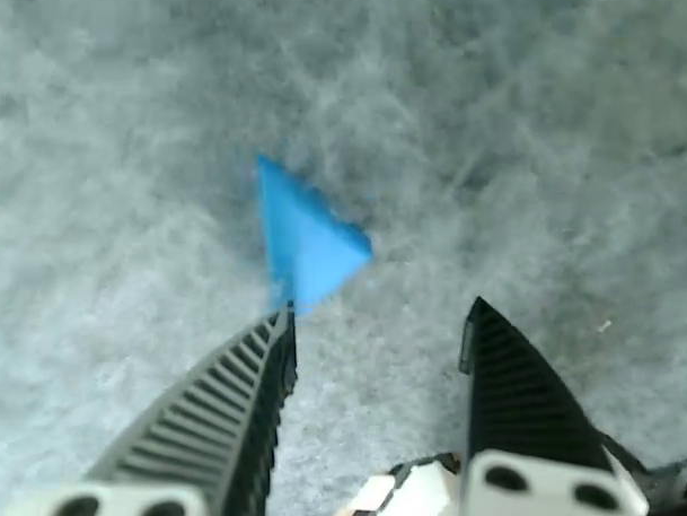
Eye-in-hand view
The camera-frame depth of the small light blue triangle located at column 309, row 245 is 11.8 cm.
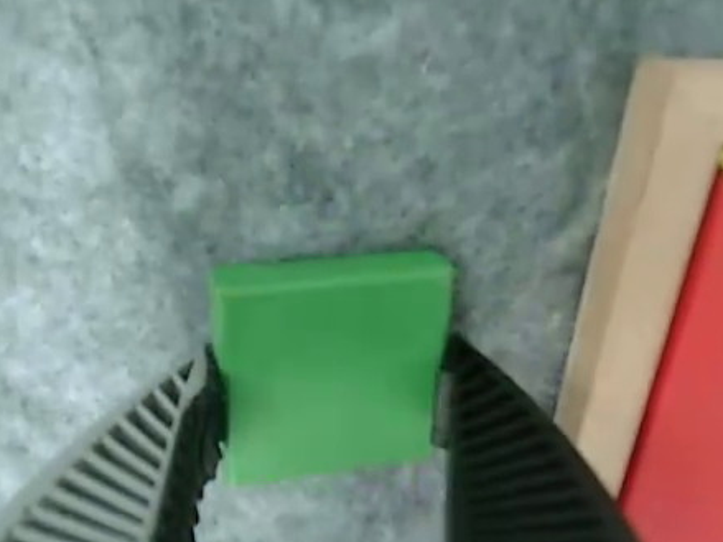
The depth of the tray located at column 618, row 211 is 11.3 cm.
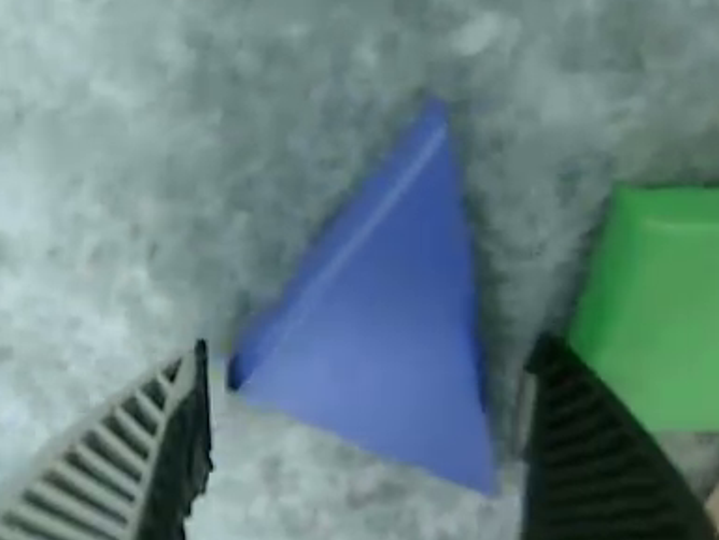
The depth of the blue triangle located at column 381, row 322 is 10.7 cm.
